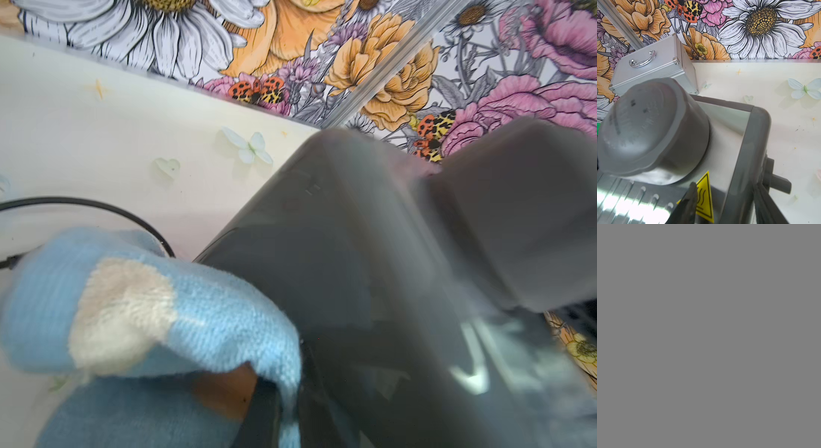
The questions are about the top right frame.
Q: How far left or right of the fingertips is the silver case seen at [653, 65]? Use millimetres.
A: Left 238 mm
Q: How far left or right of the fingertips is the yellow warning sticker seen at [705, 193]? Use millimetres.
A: Left 16 mm
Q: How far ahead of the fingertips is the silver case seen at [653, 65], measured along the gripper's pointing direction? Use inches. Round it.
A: Approximately 14 in
